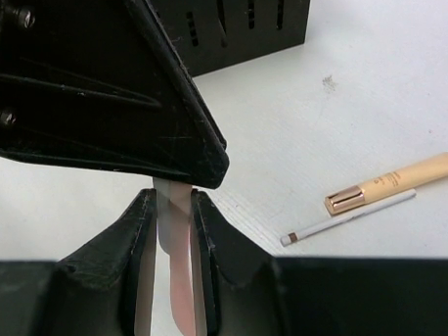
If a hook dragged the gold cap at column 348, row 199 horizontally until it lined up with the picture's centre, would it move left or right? left
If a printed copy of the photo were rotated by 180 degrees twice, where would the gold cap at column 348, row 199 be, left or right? right
